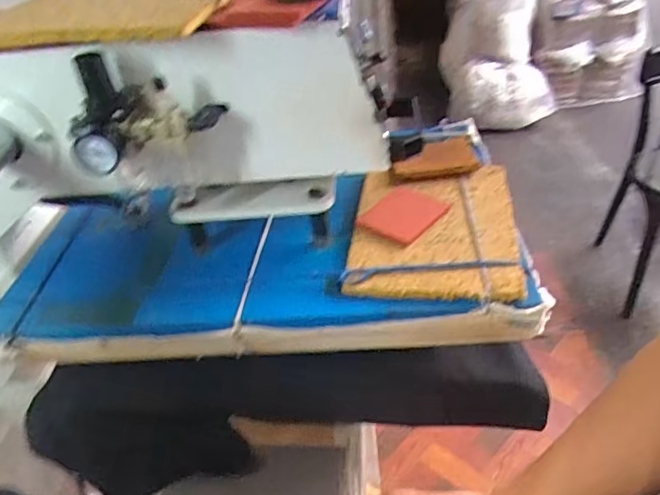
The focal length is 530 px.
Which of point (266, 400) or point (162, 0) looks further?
point (266, 400)

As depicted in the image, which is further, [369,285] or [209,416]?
[209,416]

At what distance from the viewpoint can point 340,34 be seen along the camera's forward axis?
50.6cm

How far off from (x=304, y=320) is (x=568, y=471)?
0.280 m

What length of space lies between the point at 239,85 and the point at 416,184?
0.275 meters

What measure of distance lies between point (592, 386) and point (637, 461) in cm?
155.6

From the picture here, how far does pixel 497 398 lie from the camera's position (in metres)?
0.652

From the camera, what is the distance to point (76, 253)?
0.713m

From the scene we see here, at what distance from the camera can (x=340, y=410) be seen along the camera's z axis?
679 mm

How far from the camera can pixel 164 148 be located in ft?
1.736

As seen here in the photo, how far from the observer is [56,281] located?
70.2 centimetres

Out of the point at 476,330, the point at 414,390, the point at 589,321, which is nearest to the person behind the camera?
the point at 476,330

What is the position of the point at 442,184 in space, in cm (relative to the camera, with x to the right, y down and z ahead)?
(15.1, -8.4, 71.1)

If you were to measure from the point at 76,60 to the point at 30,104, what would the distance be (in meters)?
0.103

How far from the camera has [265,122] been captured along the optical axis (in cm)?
60.1

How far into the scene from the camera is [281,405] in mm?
686

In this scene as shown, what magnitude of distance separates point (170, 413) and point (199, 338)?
0.180m

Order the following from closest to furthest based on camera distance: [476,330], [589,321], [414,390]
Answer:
[476,330] < [414,390] < [589,321]

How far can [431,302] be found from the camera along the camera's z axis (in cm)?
55.2

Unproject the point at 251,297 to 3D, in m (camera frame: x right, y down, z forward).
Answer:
(-0.086, 0.055, 0.585)

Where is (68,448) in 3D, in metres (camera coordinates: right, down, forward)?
(-0.345, 0.266, 0.700)

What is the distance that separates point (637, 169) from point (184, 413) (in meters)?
1.938

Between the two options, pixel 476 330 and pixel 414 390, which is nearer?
pixel 476 330
